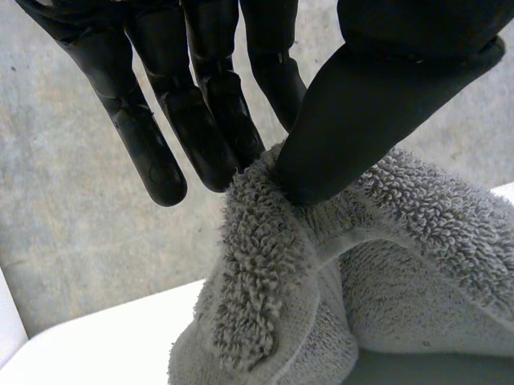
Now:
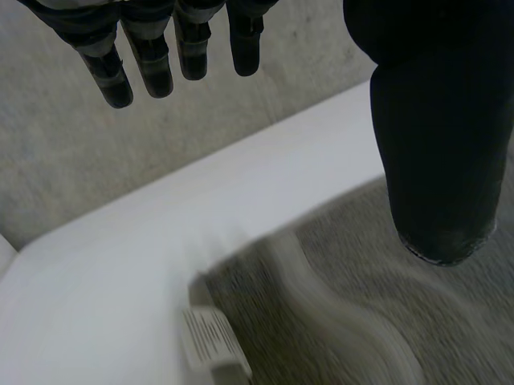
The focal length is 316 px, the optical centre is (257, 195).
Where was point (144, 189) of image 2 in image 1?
[165, 294]
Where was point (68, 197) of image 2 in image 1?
[92, 290]
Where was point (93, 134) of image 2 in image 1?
[131, 234]
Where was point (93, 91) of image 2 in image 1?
[142, 197]
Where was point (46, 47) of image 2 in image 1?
[114, 158]
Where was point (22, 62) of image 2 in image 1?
[91, 168]
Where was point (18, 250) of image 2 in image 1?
[29, 337]
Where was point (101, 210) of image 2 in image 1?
[119, 309]
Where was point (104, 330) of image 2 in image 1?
out of view
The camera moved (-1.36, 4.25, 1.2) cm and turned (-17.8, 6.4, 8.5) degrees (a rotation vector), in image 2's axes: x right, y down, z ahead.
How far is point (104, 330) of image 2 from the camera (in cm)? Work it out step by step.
Same point in image 1: out of view, so can't triangulate
Estimated depth ≈ 31.9 cm
